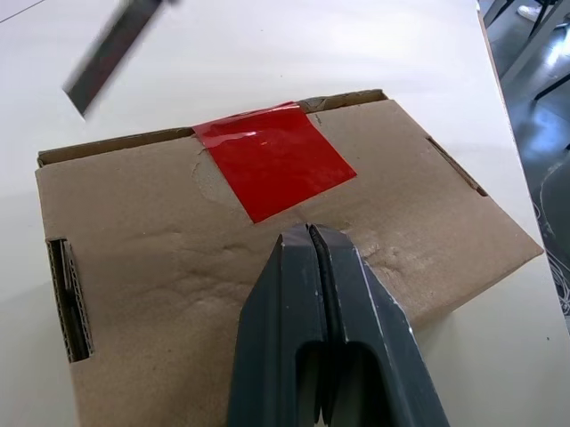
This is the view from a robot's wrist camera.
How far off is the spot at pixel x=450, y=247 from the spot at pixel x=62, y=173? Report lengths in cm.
Somewhere around 12.3 centimetres.

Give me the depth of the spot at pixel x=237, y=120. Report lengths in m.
Close to 0.128 metres.

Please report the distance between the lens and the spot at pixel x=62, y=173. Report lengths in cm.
It's about 10.7 centimetres away.

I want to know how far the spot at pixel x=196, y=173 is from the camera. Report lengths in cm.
Its depth is about 11.3 centimetres.

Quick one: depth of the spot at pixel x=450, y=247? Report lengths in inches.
Estimated at 4.4 inches.

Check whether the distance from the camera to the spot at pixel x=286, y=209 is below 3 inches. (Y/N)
N

